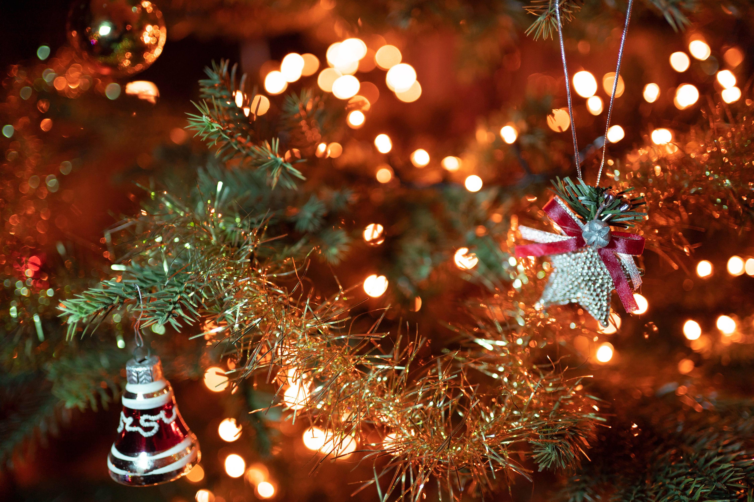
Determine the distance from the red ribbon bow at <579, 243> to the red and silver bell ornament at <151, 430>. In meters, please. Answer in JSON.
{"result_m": 0.242}

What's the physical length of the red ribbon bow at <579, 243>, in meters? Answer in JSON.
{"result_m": 0.067}

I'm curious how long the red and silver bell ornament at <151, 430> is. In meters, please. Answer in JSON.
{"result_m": 0.068}

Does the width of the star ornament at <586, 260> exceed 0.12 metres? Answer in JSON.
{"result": false}

